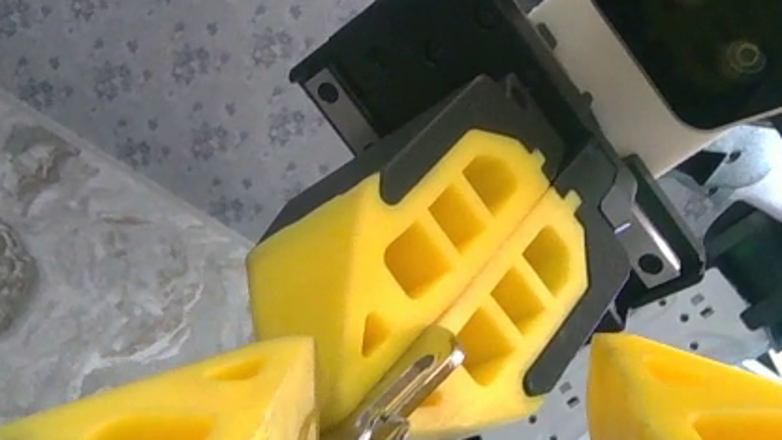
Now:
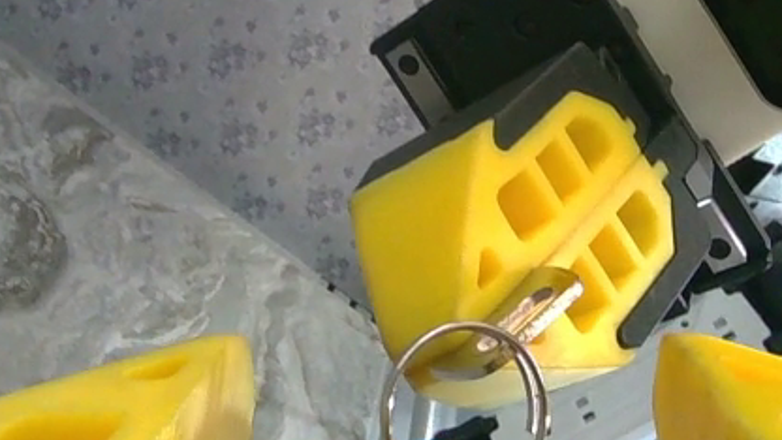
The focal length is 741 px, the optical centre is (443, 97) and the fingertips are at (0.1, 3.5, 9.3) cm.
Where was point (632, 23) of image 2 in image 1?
[547, 41]
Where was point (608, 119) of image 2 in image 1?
[512, 154]
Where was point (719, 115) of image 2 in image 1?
[642, 131]
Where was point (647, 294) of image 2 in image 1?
[557, 334]
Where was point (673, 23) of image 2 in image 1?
[587, 40]
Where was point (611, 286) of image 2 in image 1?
[516, 332]
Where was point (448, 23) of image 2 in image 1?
[361, 50]
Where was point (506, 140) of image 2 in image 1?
[395, 193]
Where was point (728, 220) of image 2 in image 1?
[660, 233]
